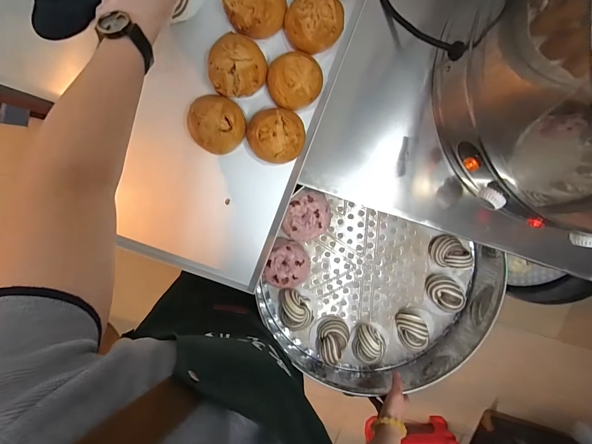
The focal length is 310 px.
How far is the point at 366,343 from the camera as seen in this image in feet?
2.30

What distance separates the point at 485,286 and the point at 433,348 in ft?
0.63

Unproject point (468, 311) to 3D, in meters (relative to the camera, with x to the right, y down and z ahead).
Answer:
(0.410, 0.212, 0.740)

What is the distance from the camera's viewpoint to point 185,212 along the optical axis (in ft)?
1.85

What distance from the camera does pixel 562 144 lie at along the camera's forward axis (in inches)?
22.80

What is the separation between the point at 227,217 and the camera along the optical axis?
0.59 metres

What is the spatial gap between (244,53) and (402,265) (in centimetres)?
55.2

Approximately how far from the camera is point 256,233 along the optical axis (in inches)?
24.11

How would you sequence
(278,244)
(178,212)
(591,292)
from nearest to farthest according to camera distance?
(178,212) → (278,244) → (591,292)

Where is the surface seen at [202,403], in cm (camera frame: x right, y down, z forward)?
(-7.2, 14.0, 23.9)

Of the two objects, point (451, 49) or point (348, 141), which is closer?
point (451, 49)

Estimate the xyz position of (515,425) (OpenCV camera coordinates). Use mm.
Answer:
(962, 889, 1374)

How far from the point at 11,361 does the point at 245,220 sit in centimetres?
45.5

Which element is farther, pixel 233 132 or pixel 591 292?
pixel 591 292

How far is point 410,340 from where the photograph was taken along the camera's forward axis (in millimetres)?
711

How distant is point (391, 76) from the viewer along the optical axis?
787 mm

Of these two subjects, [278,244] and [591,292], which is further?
[591,292]

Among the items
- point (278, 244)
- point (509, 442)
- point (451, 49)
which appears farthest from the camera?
point (509, 442)

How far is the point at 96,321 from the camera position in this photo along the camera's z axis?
0.755 ft

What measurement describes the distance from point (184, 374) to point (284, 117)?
1.198ft

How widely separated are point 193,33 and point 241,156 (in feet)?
0.69

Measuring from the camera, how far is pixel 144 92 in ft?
1.60

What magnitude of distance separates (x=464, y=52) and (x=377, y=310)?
54.3 cm
